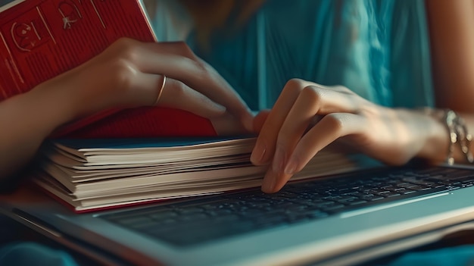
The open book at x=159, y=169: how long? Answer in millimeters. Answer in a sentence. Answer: It measures roughly 220 mm.
